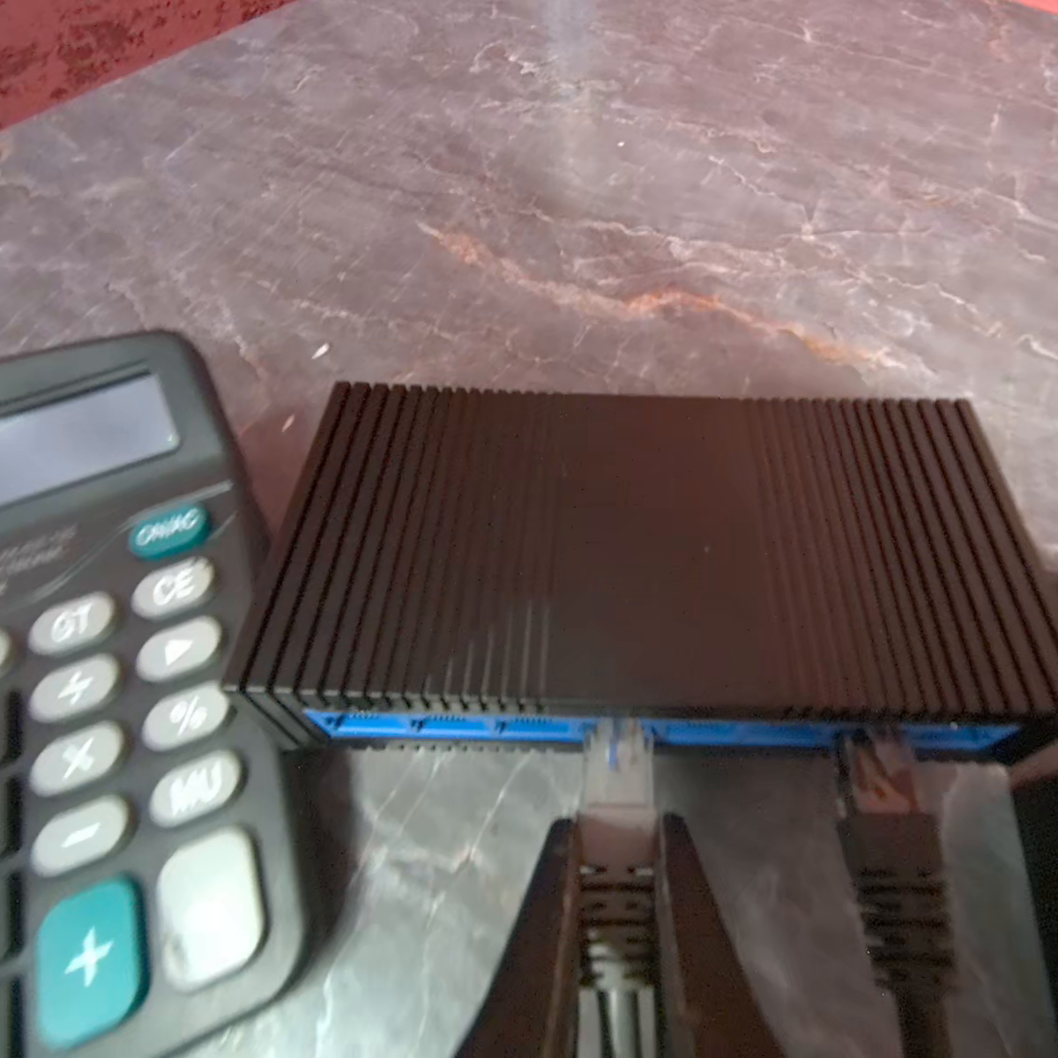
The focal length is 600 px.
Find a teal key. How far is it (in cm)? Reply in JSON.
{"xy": [90, 953], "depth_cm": 10.8}
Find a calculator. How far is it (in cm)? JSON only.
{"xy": [37, 883], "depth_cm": 11.3}
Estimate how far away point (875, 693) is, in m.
0.093
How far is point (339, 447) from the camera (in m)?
0.120
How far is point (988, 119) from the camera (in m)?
0.252
